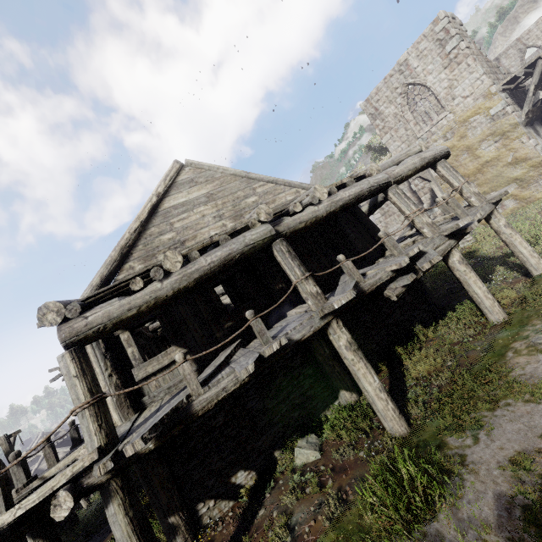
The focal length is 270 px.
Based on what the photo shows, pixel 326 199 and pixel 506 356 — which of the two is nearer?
pixel 506 356

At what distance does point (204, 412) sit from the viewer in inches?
180

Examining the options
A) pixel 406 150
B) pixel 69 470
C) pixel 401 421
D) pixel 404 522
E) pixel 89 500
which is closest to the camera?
pixel 404 522

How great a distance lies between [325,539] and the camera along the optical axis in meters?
4.07

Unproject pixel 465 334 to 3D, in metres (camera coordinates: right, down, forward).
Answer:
(5.22, 1.72, 7.27)

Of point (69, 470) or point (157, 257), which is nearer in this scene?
point (69, 470)

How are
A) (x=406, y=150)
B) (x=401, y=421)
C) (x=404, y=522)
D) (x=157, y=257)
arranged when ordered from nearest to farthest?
1. (x=404, y=522)
2. (x=401, y=421)
3. (x=157, y=257)
4. (x=406, y=150)

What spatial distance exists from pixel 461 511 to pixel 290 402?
13.9 feet

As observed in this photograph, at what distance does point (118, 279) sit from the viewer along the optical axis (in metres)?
7.55

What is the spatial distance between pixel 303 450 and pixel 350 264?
4.44 m

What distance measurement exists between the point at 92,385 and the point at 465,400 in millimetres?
6504

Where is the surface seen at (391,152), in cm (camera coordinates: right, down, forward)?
(846, -834, 1900)

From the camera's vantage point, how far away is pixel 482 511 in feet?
10.5

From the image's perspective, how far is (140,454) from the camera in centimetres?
420

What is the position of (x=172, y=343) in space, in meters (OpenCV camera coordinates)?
(-2.54, 1.86, 6.96)

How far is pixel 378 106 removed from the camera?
1848cm

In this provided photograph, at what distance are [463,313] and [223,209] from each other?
816cm

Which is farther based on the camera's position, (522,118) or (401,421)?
(522,118)

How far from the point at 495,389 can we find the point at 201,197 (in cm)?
864

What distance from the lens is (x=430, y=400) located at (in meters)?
5.81

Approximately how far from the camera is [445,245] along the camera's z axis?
7223mm

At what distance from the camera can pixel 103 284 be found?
7.34m

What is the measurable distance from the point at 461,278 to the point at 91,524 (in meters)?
14.1
